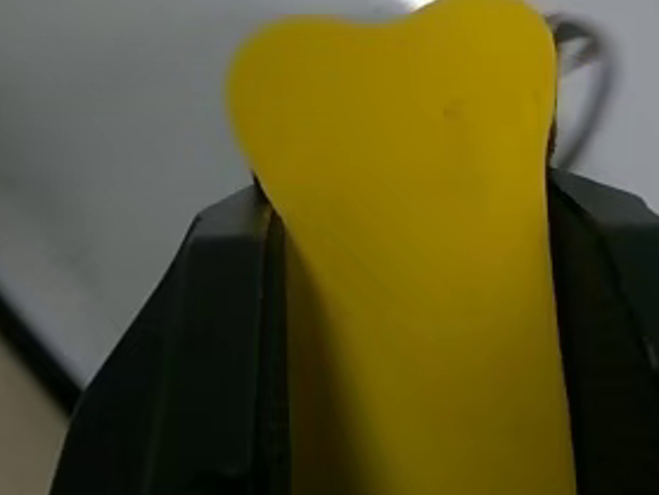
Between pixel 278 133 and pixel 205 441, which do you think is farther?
pixel 278 133

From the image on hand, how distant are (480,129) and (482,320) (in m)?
0.02

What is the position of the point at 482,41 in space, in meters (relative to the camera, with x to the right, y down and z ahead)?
(0.015, -0.020, 0.089)

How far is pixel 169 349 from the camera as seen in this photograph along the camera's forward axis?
7.0 cm

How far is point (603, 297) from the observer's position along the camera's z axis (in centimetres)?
7.6

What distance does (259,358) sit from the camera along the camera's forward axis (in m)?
0.07

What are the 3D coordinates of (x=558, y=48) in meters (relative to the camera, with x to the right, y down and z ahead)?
(0.028, -0.024, 0.111)

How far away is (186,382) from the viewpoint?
0.07 meters

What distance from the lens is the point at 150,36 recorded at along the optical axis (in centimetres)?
11.9

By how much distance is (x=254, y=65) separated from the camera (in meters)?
0.09

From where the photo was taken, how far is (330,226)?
86 mm

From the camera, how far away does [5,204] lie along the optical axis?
0.12 meters

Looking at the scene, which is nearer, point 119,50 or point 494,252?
point 494,252

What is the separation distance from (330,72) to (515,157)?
0.02 m

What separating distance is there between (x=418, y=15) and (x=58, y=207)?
0.185 feet

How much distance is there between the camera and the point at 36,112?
0.12 m

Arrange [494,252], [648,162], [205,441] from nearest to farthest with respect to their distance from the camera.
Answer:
[205,441] → [494,252] → [648,162]

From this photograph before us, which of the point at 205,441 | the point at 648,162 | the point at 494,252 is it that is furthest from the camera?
the point at 648,162

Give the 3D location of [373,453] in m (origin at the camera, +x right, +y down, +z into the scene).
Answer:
(0.004, 0.017, 0.082)

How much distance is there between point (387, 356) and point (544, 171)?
22 millimetres

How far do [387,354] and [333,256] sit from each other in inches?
0.39
